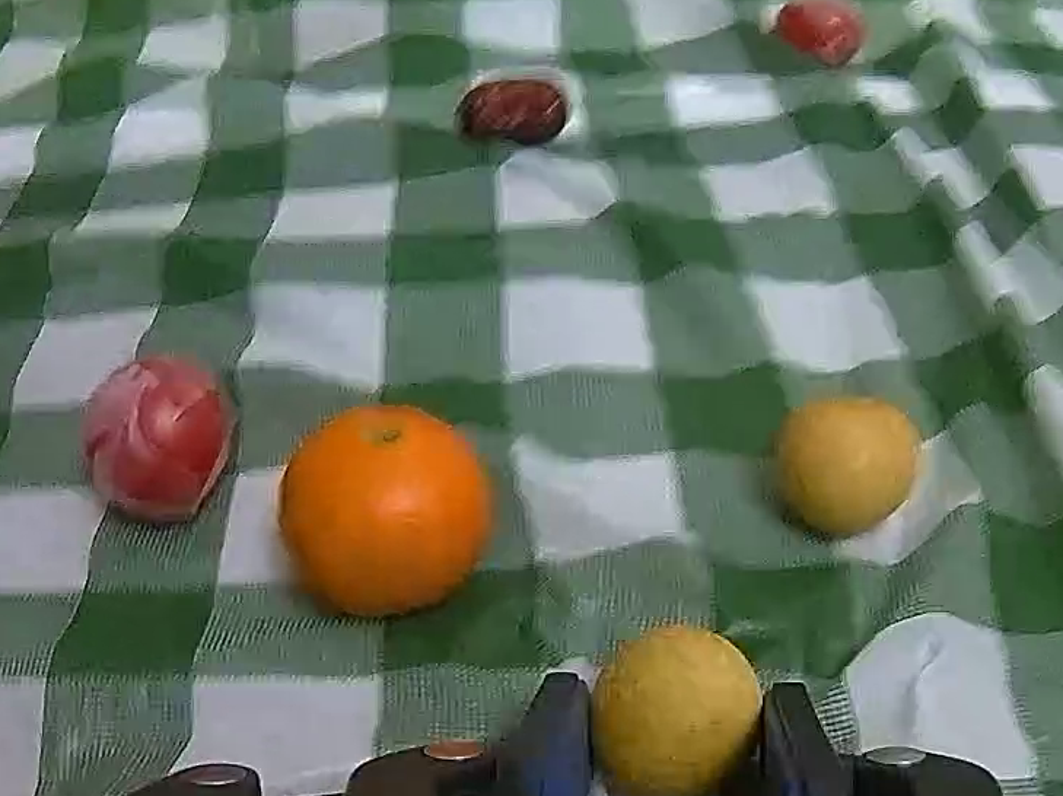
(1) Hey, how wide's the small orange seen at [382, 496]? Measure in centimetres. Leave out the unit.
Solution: 3.8
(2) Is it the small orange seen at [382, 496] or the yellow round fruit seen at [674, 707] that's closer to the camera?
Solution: yellow round fruit
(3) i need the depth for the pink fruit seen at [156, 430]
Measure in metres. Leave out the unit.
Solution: 0.193
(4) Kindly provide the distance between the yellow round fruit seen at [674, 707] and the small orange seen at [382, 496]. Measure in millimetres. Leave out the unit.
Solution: 71
